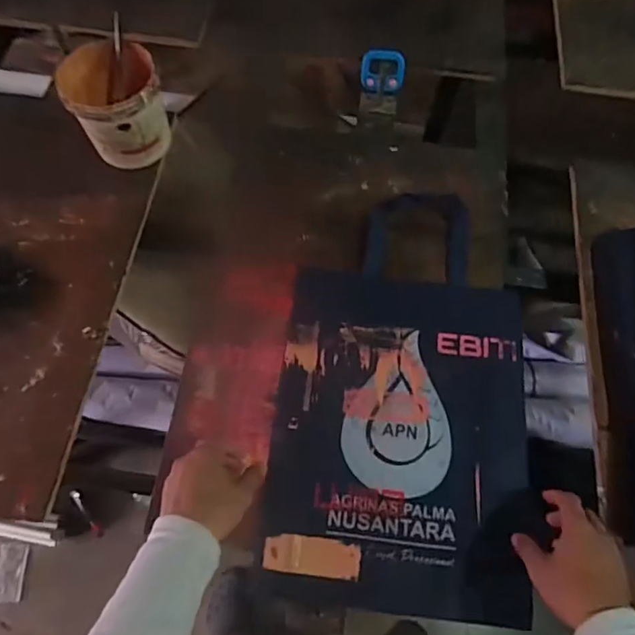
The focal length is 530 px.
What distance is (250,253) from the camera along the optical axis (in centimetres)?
71.5

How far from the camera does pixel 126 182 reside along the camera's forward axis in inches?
30.11

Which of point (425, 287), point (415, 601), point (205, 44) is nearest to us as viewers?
point (415, 601)

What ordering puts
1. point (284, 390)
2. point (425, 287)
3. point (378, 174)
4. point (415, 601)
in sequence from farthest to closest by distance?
point (378, 174) → point (425, 287) → point (284, 390) → point (415, 601)

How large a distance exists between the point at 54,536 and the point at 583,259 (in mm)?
1376

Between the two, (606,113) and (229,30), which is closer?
(606,113)

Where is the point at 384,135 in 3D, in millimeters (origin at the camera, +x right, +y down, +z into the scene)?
(108, -290, 835)

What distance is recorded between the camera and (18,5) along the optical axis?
3.079 ft

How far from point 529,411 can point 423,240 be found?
81.9 centimetres

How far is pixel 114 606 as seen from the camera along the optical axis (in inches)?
16.06

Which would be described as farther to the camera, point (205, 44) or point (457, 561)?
point (205, 44)

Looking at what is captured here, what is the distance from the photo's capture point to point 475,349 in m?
0.674

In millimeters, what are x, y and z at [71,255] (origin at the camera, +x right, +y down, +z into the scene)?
(-332, -84, 717)

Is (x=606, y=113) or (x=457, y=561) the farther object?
(x=606, y=113)

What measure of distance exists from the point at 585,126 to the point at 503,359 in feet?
3.934

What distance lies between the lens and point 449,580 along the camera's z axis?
564 mm

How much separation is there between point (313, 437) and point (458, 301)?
0.889 feet

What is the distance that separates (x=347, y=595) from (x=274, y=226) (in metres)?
0.462

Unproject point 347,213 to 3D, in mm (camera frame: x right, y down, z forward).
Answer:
(44, -151, 764)

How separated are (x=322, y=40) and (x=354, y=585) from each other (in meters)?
1.033

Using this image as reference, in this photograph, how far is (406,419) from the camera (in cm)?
63.4

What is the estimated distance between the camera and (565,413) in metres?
1.336

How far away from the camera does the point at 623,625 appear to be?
1.429ft
